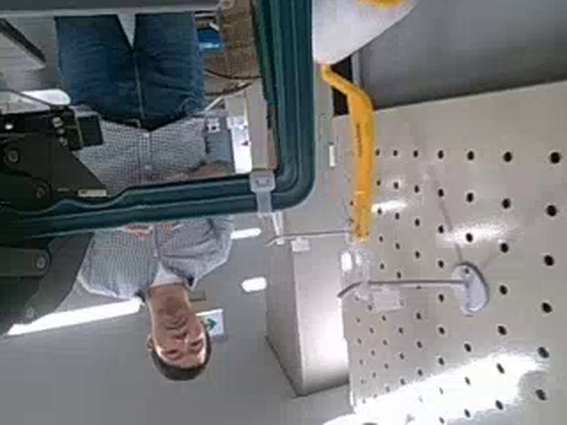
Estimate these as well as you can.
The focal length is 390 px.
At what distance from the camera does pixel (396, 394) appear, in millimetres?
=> about 409 millimetres
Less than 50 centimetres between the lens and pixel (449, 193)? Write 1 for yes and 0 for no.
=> 1
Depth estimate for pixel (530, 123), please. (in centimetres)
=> about 22.4 centimetres
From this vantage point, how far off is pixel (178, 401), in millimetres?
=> about 2666 millimetres
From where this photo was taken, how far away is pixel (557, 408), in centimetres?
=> about 23.3 centimetres
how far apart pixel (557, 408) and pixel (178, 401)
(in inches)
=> about 113.2 inches
